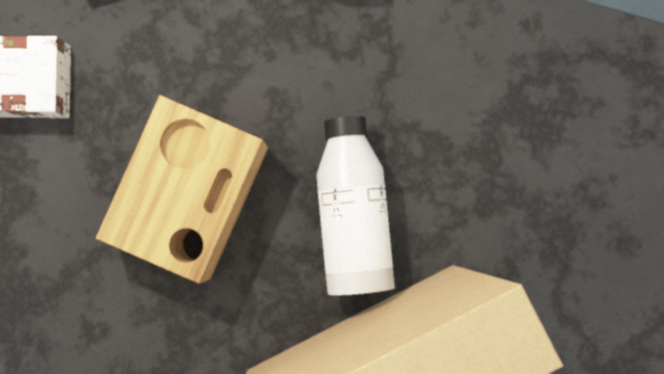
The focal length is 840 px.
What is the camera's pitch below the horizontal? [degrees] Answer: 87°
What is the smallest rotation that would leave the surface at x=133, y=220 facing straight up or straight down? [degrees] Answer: 0°
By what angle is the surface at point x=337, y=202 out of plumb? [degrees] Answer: 62°
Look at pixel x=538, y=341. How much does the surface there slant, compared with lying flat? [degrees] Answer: 0°
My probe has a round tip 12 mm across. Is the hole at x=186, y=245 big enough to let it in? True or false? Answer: True
